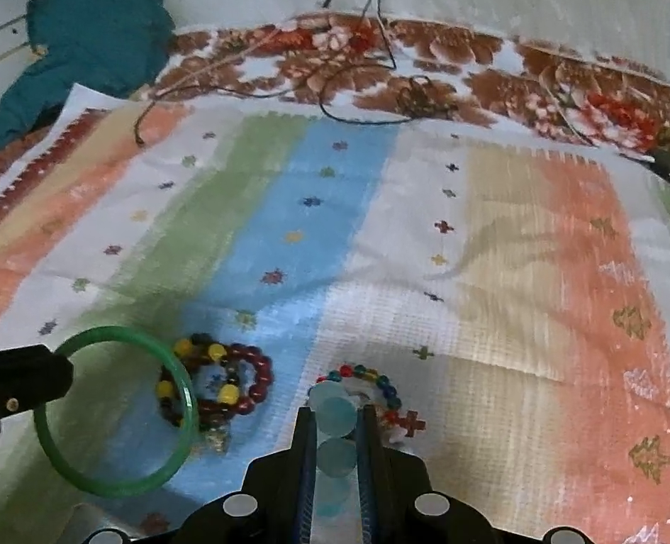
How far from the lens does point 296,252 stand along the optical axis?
40.7cm

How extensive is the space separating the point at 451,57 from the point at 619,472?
0.752 metres

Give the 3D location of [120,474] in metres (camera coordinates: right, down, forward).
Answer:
(-0.149, 0.134, 0.250)

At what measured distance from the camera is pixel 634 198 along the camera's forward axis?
1.567 feet

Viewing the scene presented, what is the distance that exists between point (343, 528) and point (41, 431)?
176mm

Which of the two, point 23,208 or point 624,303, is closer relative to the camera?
point 624,303

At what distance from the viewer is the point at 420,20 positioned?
2.581 ft

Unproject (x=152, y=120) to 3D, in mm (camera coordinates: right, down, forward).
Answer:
(-301, -259, 653)

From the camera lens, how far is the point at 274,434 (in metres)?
0.275

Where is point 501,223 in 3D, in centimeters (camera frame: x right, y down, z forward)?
(17.3, -5.3, 43.1)

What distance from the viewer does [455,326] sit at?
33.1cm

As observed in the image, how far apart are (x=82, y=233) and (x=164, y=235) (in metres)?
0.115

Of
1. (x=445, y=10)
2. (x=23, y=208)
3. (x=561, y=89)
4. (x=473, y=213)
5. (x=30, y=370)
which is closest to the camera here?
(x=30, y=370)

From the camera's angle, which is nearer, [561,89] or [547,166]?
[547,166]

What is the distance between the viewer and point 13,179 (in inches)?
22.89

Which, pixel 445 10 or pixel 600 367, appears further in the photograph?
pixel 445 10

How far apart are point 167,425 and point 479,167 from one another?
448 millimetres

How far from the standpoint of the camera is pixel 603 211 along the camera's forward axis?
0.455 metres

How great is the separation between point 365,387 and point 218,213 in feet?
0.857

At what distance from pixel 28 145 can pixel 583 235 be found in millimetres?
906

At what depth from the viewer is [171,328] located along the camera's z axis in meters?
0.344

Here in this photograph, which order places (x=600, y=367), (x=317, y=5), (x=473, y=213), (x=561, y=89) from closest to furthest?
(x=600, y=367) < (x=473, y=213) < (x=561, y=89) < (x=317, y=5)

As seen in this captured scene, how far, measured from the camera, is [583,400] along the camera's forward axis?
0.278 meters
